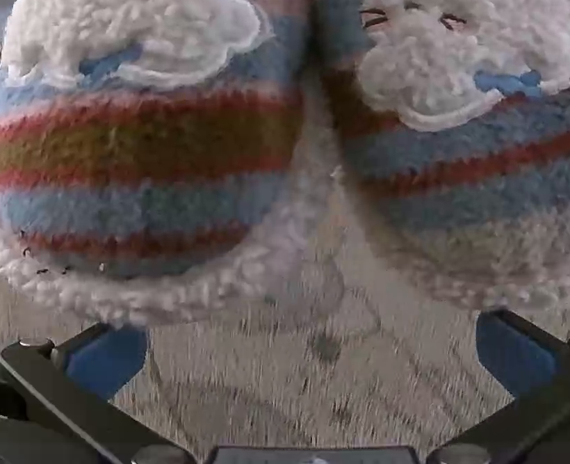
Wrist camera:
Query: Order pixel (x=319, y=395) and pixel (x=76, y=366) by distance to the camera: which is closest?
Result: pixel (x=76, y=366)
Query: what depth is pixel (x=366, y=429) at
[m] A rough figure will do.
Result: 0.26 metres
Query: Is the separation between pixel (x=6, y=318) and the camera under 0.1 metres?
Result: no
Query: Under 0.1 metres from the camera, pixel (x=44, y=360)?
Result: yes
